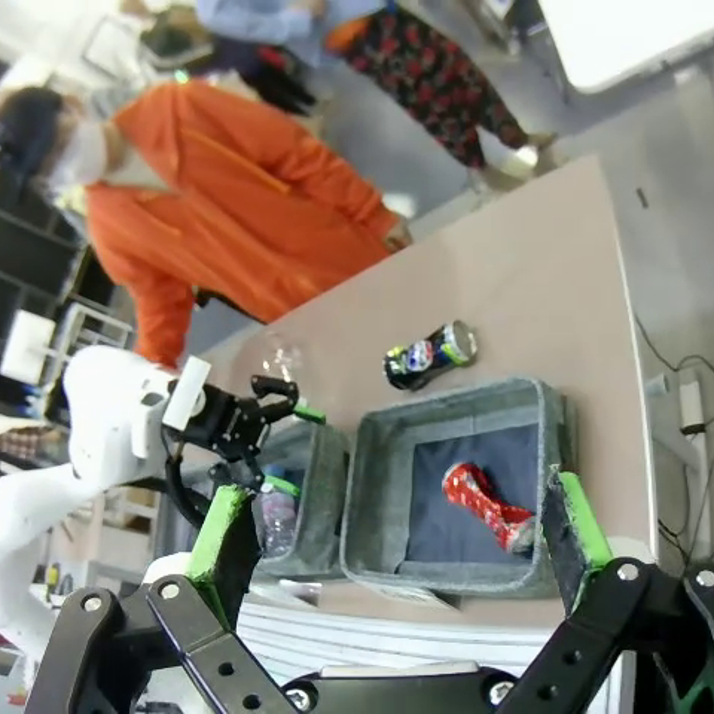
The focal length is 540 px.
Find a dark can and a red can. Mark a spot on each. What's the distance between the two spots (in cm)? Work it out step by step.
Dark can: pixel (430, 353), depth ≈ 73.4 cm
Red can: pixel (487, 505), depth ≈ 58.5 cm
Difference in the image plane ≈ 18.0 cm
Depth difference = 73.4 − 58.5 = 14.9 cm
Straight-line distance = √(difference in the image plane² + depth difference²) = √(18.0² + 14.9²) = 23.4 cm
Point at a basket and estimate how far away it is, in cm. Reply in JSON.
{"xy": [375, 493], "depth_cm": 72.8}
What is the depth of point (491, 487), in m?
0.631
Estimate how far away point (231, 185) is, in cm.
99.3
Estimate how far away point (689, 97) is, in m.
1.555
